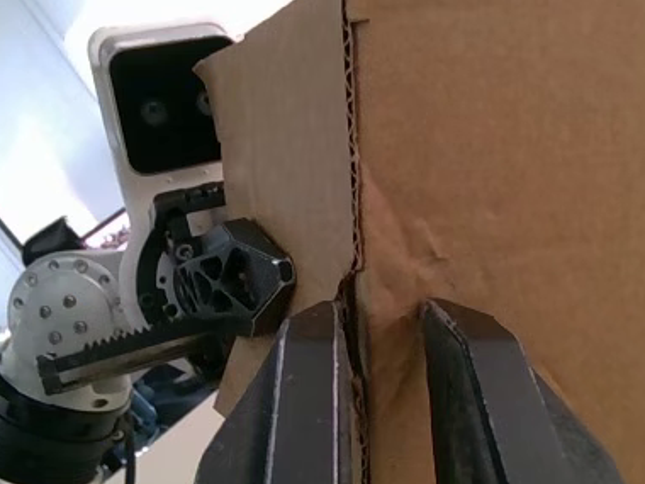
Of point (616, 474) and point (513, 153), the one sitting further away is point (513, 153).
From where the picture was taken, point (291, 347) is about 7.8 cm away.
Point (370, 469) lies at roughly 10.2 cm from the camera.
